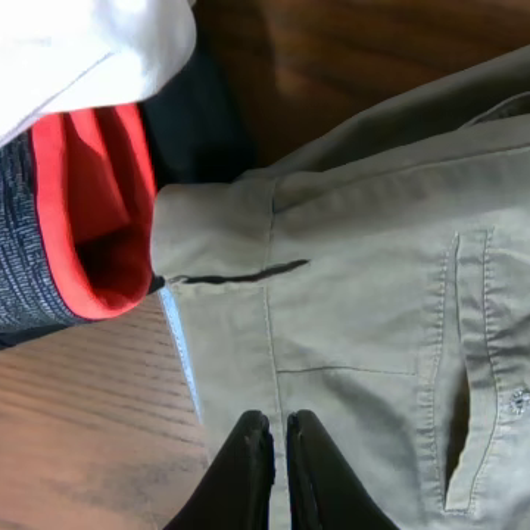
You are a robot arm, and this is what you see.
Q1. Does the end effector need a leftward or rightward shift to align with the cloth near (489, 245)?
A1. Right.

Q2. Determine the axial distance between the fingertips and the cloth near (489, 245).
A2. 12.6 centimeters.

